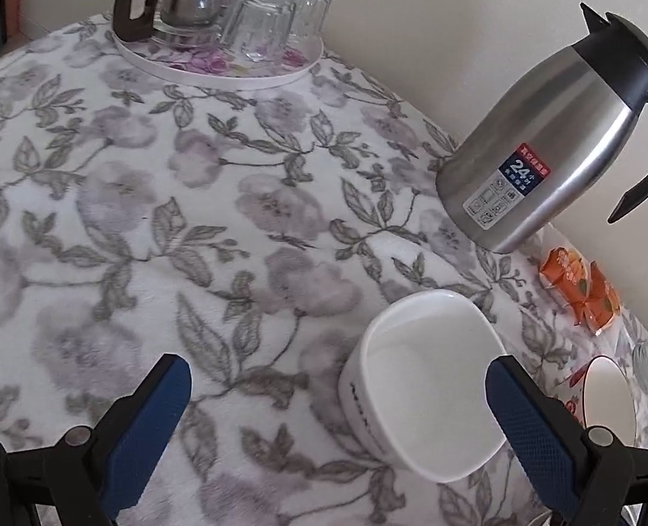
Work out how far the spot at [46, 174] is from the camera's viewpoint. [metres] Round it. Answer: 0.22 metres.
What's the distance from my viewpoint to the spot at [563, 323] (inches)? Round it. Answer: 14 inches.
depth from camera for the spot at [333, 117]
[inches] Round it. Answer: 15 inches.
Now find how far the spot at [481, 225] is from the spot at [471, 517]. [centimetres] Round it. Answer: 27 centimetres.
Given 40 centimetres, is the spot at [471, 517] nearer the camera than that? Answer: Yes.
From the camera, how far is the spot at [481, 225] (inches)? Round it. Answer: 14 inches.
